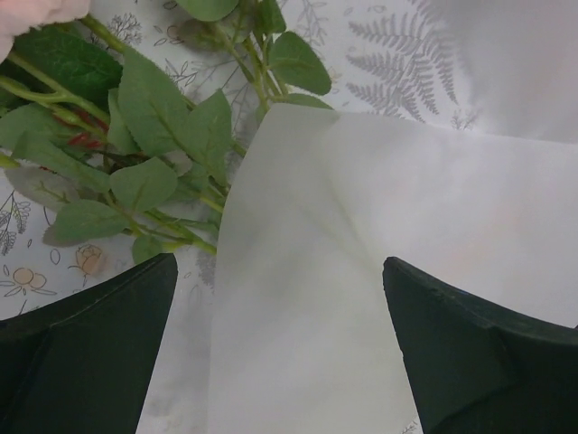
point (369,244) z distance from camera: 10.6 inches
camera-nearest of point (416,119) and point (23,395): point (23,395)
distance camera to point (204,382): 10.2 inches
